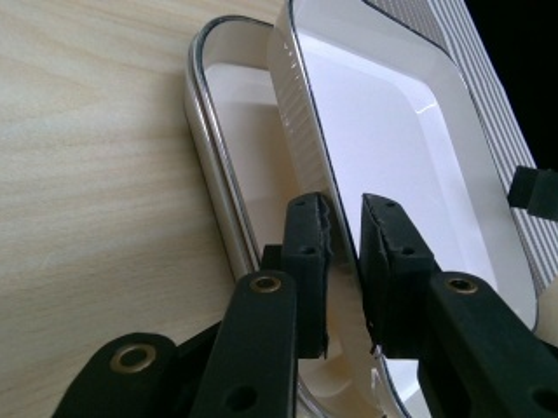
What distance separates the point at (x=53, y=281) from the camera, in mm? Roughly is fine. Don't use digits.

One hundred one millimetres

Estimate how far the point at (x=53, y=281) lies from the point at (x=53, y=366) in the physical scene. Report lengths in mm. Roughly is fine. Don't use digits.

Twenty-one millimetres

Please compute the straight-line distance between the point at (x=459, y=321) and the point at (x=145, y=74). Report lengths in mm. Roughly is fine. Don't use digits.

One hundred thirty millimetres

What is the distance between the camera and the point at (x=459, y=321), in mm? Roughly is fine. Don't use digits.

Fifty-six millimetres

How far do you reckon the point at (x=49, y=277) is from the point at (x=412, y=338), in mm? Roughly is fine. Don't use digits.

Ninety millimetres

